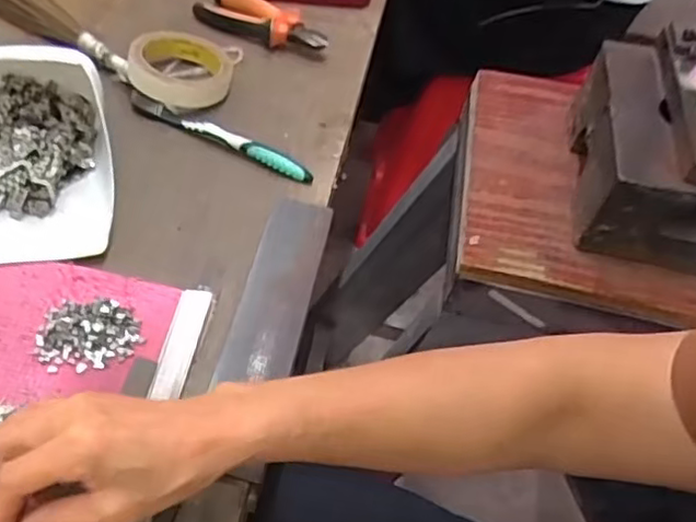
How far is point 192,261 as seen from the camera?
521 millimetres

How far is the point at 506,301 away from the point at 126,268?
0.334m

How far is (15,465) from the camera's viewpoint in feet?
1.013

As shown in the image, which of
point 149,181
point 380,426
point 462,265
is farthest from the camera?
point 462,265

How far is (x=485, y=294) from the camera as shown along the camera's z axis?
643 mm

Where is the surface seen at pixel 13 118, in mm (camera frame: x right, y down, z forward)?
(-273, -118, 528)

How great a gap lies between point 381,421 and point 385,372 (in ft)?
0.101

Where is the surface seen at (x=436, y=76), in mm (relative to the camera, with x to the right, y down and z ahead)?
(132, -305, 1234)

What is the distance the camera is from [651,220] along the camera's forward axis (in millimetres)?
622

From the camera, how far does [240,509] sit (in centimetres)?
40.2

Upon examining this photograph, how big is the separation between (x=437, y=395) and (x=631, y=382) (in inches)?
3.82

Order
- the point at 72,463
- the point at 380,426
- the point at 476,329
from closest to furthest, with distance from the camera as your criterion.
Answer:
1. the point at 72,463
2. the point at 380,426
3. the point at 476,329

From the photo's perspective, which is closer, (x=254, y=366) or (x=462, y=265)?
(x=254, y=366)

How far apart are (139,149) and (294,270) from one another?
18.9 cm

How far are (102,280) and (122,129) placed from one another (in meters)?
0.187

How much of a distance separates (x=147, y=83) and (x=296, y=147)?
14.7 cm

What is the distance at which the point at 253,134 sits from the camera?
627 millimetres

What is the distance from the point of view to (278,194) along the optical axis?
0.582 m

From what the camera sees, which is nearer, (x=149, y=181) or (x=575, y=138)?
(x=149, y=181)

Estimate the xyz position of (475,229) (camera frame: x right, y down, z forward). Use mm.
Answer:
(104, -26, 647)

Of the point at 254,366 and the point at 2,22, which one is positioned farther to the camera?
the point at 2,22

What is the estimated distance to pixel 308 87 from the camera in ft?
2.246

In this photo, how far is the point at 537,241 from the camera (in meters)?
0.650
